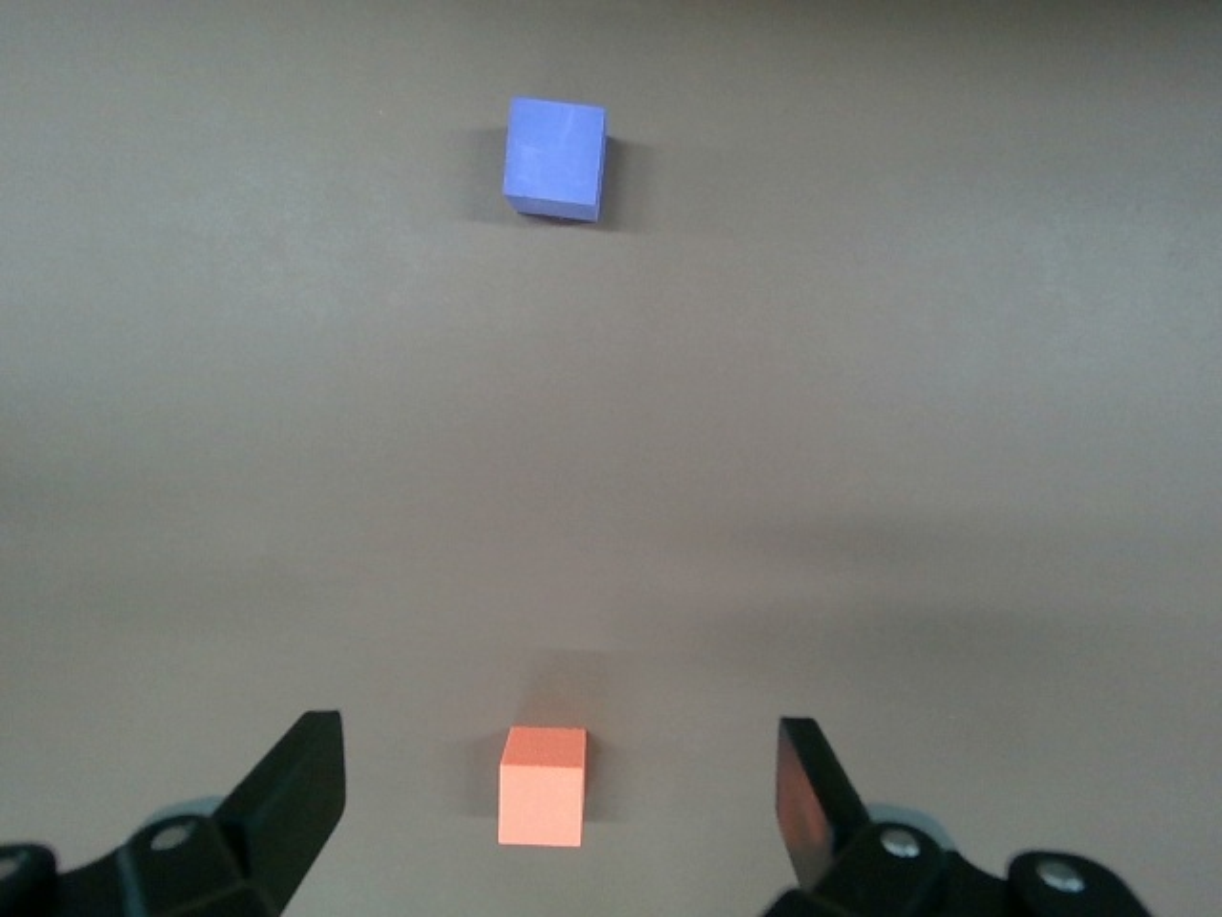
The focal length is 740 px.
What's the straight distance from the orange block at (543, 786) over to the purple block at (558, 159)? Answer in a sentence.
The distance separating the orange block at (543, 786) and the purple block at (558, 159) is roughly 0.431 m.
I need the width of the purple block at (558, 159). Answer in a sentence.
The real width of the purple block at (558, 159) is roughly 0.064 m.
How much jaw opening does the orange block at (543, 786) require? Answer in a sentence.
The width of the orange block at (543, 786) is 0.062 m.
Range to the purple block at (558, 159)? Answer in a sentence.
By my estimate, the purple block at (558, 159) is 0.463 m from the camera.
